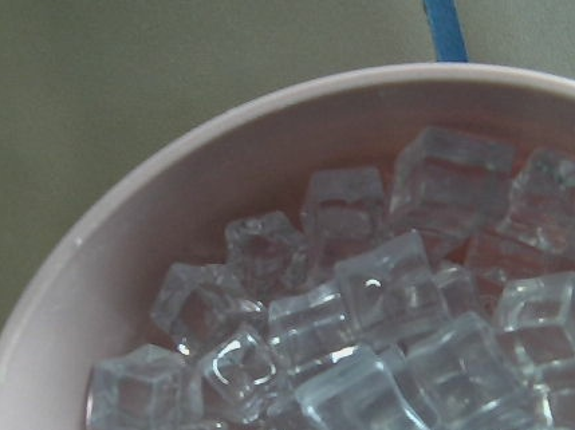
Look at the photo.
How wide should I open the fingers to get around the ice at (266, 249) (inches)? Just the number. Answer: 0.9
